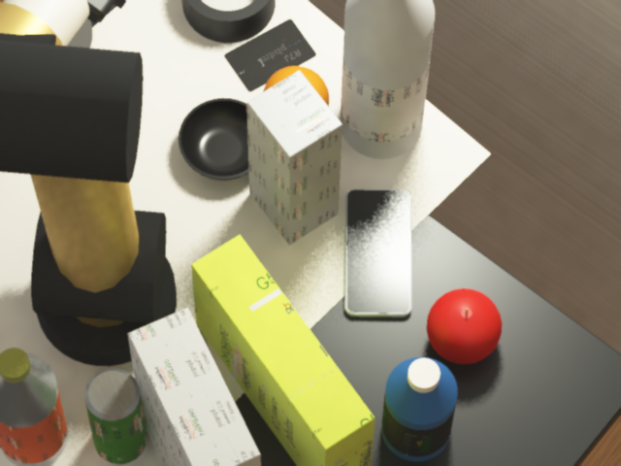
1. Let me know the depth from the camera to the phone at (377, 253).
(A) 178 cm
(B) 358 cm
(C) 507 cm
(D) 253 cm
D
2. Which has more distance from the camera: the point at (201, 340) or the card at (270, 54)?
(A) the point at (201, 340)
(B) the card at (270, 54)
B
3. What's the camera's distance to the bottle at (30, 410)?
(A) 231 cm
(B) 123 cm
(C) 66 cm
A
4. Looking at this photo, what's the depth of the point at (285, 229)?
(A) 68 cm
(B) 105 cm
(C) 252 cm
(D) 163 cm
C
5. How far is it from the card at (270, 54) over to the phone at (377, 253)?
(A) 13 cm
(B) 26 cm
B
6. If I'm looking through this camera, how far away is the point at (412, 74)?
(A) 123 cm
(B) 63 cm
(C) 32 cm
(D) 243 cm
D
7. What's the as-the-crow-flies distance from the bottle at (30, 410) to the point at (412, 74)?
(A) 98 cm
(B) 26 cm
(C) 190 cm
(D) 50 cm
D
